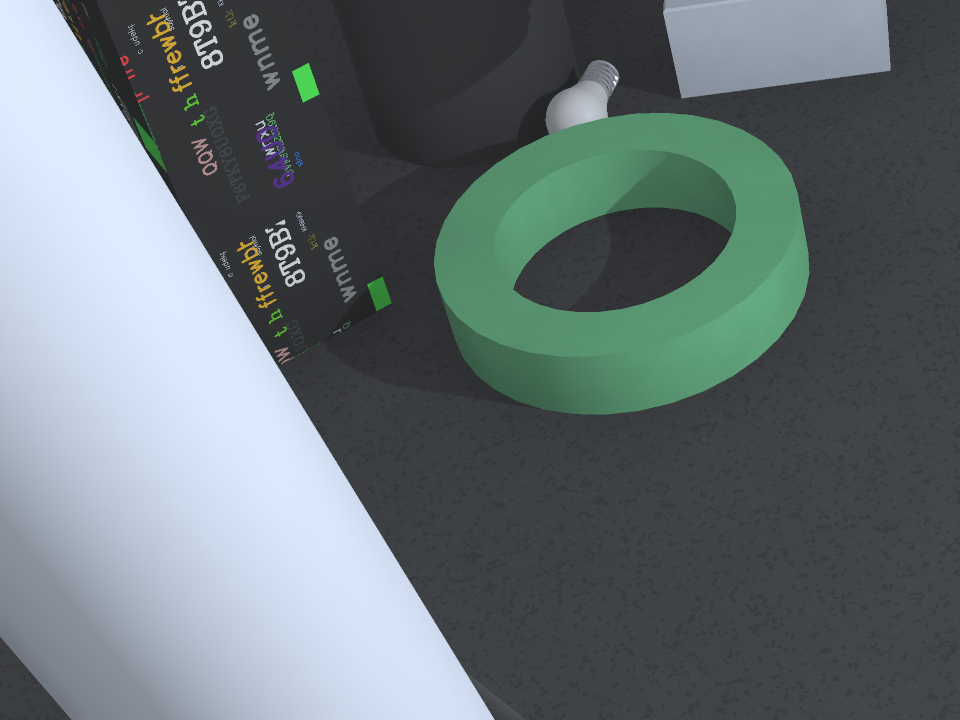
range to the bulb at (x=583, y=98) - 77 cm.
range to point (x=236, y=219) - 70 cm.
estimated depth of point (x=680, y=135) - 73 cm.
estimated depth of point (x=209, y=143) - 68 cm.
depth of point (x=550, y=177) - 74 cm.
